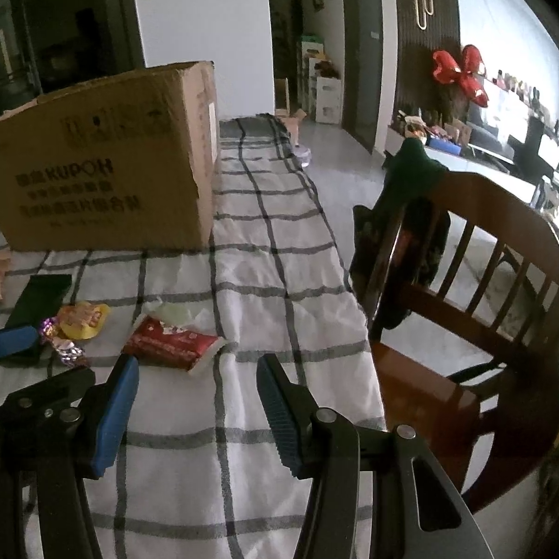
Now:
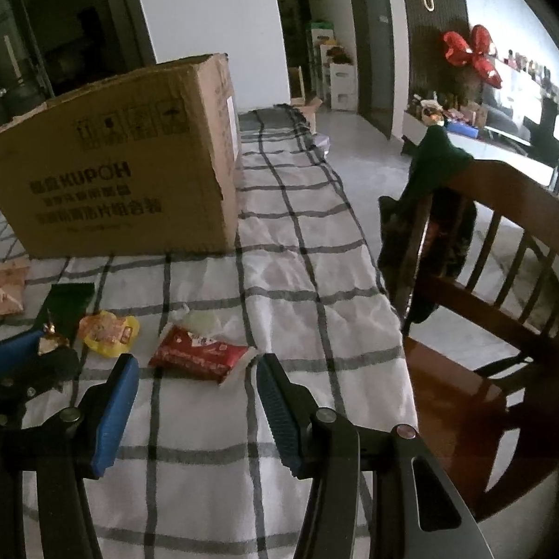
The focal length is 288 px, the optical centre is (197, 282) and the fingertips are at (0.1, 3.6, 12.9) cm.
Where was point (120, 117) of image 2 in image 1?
[107, 115]
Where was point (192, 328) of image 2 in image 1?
[164, 318]
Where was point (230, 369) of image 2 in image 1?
[199, 357]
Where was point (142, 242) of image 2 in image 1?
[120, 237]
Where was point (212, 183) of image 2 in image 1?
[190, 183]
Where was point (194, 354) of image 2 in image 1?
[165, 341]
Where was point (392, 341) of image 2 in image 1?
[358, 336]
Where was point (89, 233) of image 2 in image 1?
[70, 228]
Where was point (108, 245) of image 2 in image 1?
[87, 240]
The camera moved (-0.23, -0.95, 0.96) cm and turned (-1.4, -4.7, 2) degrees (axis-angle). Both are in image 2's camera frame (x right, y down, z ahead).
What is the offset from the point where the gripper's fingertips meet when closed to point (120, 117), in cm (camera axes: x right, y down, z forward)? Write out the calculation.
In image 1: (107, 115)
Lens distortion: too large to triangulate
Depth by eye ≈ 15.4 cm
Right of the camera ≈ -4.8 cm
Down from the camera ≈ -10.4 cm
Offset = (right, down, depth) - fingertips = (-4.8, -10.4, 15.4) - (0.1, 3.6, 12.9) = (-4.9, -14.0, 2.5) cm
Between the fingers? no
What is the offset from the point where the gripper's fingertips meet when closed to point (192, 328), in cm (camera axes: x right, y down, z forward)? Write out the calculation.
In image 1: (164, 318)
Lens distortion: small
Corrected for the turn = (164, 318) rotated by (1.4, 4.7, -2) degrees = (189, 311)
Shift in y = 311 - 328 = -17 px
Pixels from centre = 311 - 282 = 29 px
Depth = (focal length * move down - pixels from centre * move ahead) / shift = (288 * (-0.95) - 29 * 0.96) / (-17) = (-273.6 - 27.84) / (-17) = -301.44 / (-17) = 17.7 cm
Right of the camera = (x - centre x) * depth / focal length = (192 - 197) * 17.7 / 288 = -0.3 cm
Down from the camera = (y - centre y) * depth / focal length = (328 - 282) * 17.7 / 288 = 2.8 cm
Offset = (right, down, depth) - fingertips = (-0.3, 2.8, 17.7) - (0.1, 3.6, 12.9) = (-0.4, -0.8, 4.8) cm
Between the fingers? no
